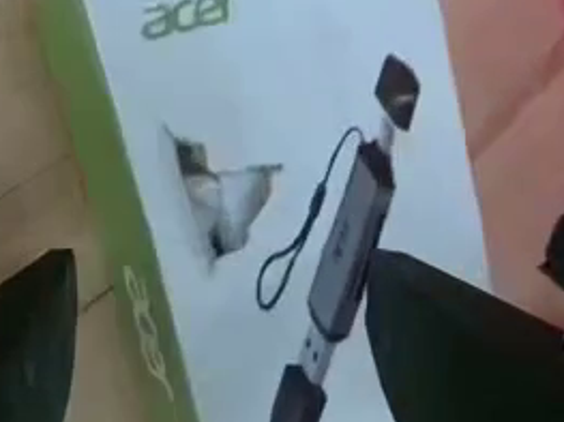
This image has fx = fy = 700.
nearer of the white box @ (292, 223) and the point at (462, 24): The white box @ (292, 223)
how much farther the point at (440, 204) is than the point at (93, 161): 5cm
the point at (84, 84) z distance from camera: 10cm
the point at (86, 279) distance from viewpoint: 11cm
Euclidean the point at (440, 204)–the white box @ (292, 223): 4cm
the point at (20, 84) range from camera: 10cm
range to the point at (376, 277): 11cm
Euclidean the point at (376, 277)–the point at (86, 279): 5cm
